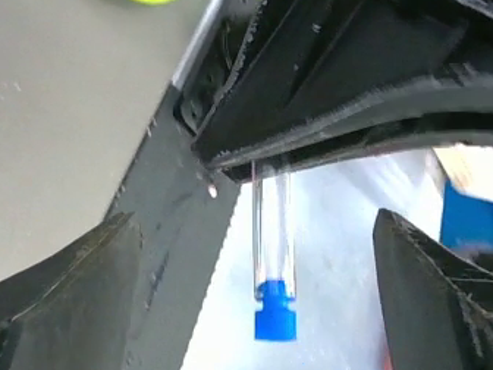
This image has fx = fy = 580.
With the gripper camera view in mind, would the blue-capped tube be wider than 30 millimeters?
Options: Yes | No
No

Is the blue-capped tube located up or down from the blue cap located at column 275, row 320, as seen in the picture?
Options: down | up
up

